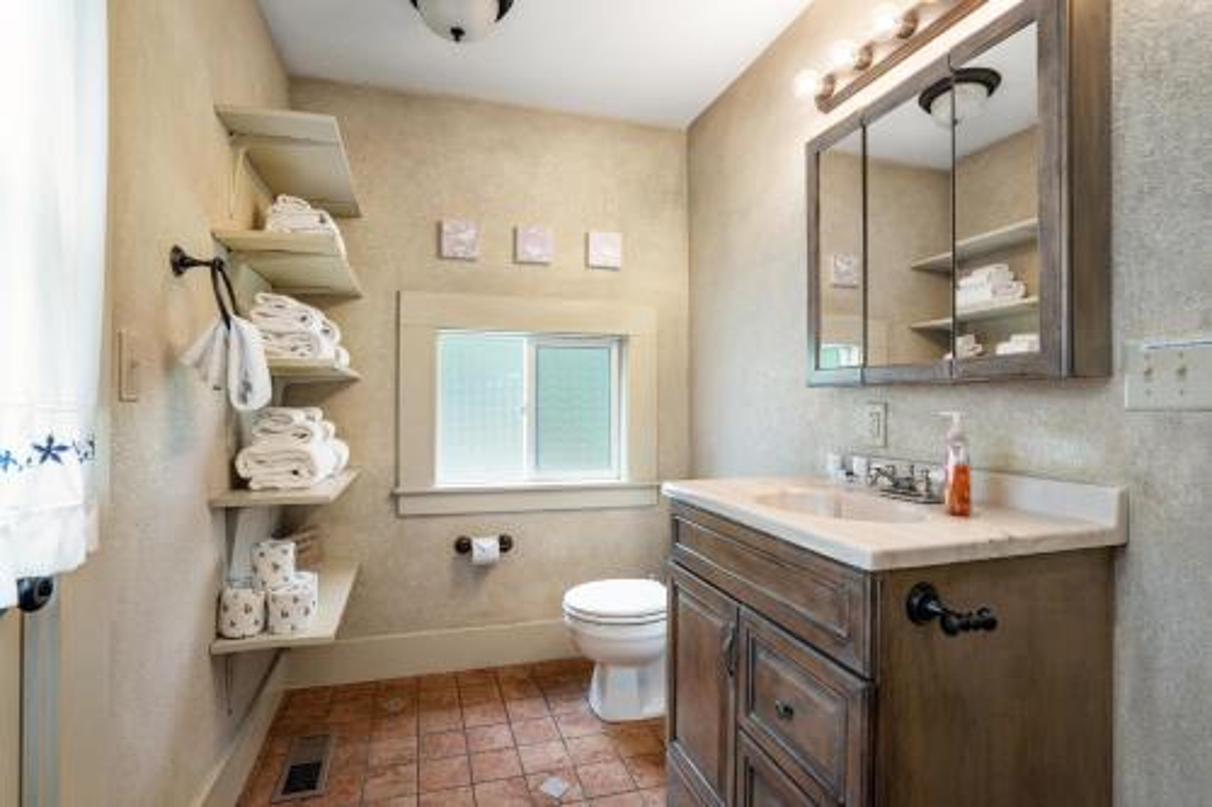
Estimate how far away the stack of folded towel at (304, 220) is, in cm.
182.2
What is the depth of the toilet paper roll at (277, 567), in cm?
176.1
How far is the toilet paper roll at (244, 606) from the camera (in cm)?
167.0
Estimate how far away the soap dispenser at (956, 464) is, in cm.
124.3
